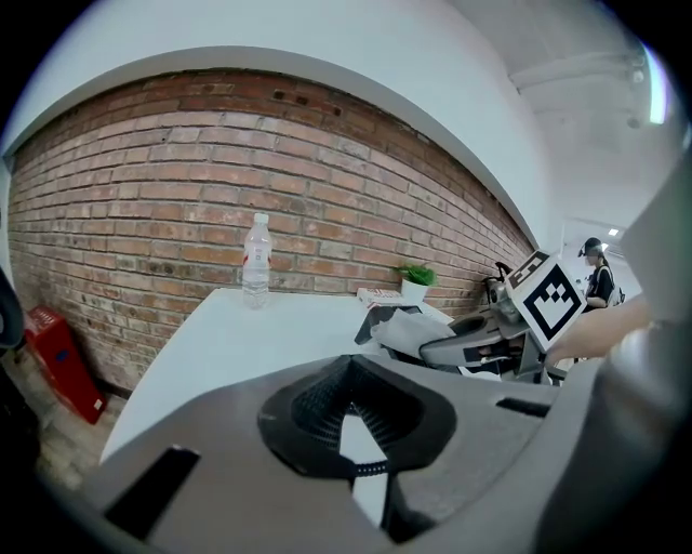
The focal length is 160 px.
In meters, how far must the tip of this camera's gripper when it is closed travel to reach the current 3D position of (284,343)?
0.230

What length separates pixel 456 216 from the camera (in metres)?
0.709

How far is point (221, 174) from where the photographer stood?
1.148 ft

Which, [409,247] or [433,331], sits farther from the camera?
[409,247]

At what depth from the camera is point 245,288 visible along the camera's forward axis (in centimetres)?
35.1

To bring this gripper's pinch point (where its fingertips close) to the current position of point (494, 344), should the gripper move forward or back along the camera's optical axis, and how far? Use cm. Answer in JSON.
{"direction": "forward", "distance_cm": 2.1}

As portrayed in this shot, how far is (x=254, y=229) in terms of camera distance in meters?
0.329

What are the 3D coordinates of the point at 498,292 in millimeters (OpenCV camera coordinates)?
(184, 20, 156)

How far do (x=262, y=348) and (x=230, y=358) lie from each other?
56mm

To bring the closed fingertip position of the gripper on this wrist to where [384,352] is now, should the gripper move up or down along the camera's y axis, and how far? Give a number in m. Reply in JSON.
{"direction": "down", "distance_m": 0.104}

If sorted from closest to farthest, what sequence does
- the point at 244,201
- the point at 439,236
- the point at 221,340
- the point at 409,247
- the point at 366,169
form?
the point at 221,340, the point at 244,201, the point at 366,169, the point at 409,247, the point at 439,236

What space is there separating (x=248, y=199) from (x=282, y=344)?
40.3 centimetres

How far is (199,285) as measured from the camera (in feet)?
1.327

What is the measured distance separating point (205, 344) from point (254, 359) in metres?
0.096

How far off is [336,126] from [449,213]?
61.5cm

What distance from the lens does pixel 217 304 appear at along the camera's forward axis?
34.2 centimetres

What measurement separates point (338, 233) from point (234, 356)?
17.29 inches

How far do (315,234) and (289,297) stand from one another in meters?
0.213

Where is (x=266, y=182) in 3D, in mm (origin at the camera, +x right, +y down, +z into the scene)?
(-235, -271, 405)

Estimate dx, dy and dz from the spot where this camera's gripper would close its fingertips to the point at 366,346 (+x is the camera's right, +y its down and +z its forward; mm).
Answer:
(30, 97, 218)

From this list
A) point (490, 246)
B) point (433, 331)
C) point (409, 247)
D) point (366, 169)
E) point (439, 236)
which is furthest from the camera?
point (490, 246)

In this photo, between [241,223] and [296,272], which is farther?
[296,272]

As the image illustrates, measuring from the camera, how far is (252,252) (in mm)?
326

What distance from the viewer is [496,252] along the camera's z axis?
975 mm

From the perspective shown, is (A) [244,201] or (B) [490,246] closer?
(A) [244,201]

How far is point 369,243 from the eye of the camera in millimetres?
576

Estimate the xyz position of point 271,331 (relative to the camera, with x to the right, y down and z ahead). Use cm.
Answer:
(-15.7, 11.5, 30.9)
